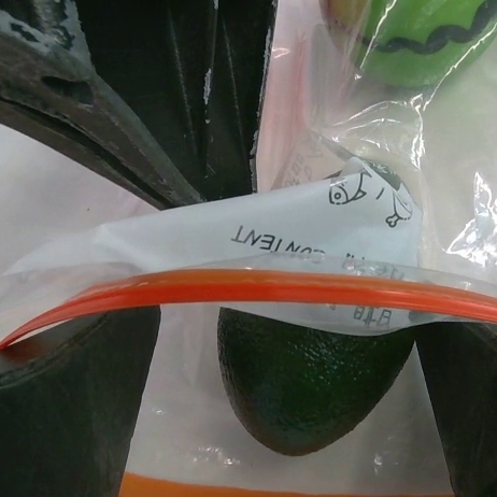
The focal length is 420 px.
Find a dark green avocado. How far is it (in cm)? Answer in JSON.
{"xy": [302, 384], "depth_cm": 10.5}
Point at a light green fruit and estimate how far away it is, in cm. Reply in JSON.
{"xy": [408, 31], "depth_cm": 16.8}
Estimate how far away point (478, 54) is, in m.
0.20
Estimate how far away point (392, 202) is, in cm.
10.8
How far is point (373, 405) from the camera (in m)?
0.12
